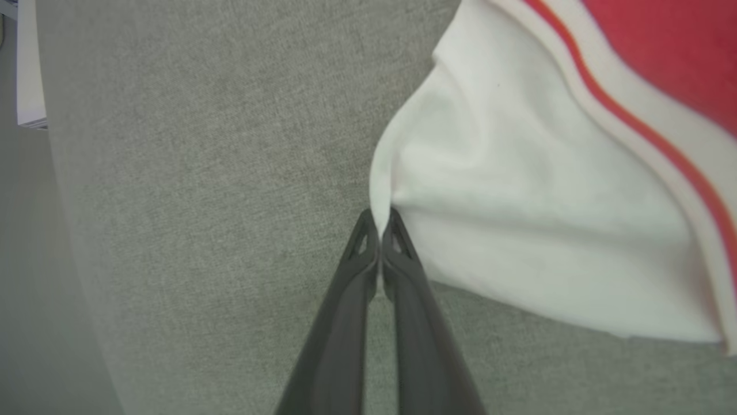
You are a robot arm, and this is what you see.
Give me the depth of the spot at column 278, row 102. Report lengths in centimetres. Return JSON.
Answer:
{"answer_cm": 12.3}
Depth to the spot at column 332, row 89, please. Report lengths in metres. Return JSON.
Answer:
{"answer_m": 0.116}
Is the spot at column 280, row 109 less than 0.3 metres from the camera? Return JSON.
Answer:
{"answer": true}
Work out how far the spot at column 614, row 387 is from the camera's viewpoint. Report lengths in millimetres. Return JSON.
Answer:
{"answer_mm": 99}
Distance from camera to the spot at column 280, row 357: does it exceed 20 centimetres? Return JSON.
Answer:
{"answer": false}
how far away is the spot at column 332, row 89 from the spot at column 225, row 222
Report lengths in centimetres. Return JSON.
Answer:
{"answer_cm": 7.9}
